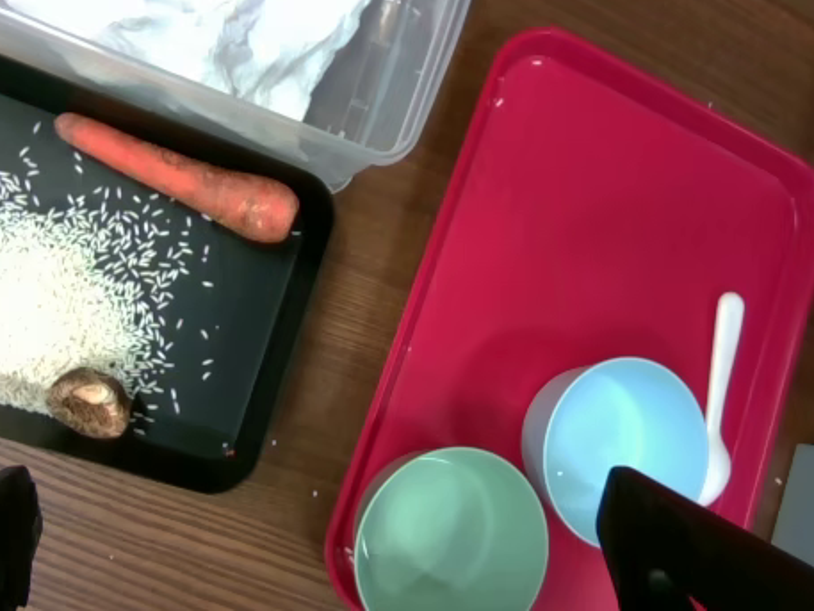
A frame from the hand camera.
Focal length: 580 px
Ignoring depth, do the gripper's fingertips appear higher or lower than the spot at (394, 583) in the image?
Higher.
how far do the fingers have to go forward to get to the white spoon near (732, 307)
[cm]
30.6 centimetres.
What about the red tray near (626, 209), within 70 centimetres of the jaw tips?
Yes.
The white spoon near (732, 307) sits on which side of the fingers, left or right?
Right.
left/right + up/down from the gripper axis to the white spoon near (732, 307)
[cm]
Right 30.4 centimetres, down 12.5 centimetres.
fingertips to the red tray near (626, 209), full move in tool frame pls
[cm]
Right 21.9 centimetres, down 5.7 centimetres, forward 33.0 centimetres.
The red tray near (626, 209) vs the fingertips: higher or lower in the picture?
Higher.
